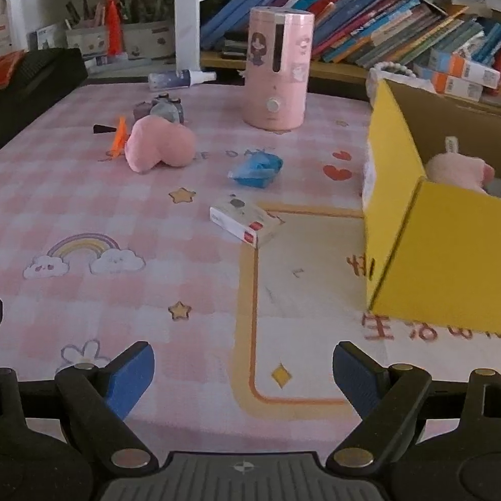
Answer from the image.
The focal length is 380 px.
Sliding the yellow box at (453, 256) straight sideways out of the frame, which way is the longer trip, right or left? left
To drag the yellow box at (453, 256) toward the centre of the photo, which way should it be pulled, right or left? left
